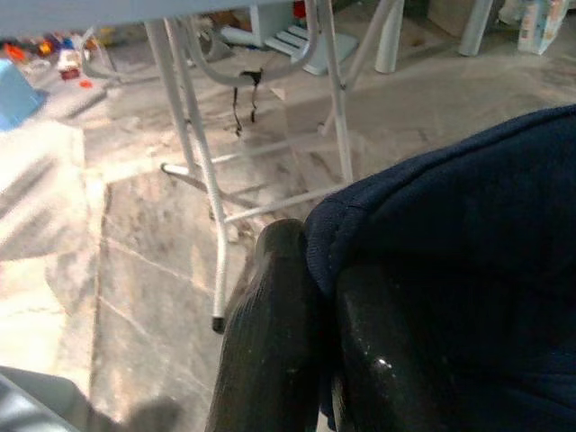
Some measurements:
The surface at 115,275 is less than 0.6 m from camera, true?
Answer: no
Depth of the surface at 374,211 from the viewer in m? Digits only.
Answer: 0.072
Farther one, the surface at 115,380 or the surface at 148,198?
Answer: surface at 148,198
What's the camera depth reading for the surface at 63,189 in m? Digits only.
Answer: 1.128
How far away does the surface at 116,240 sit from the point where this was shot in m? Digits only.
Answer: 0.993
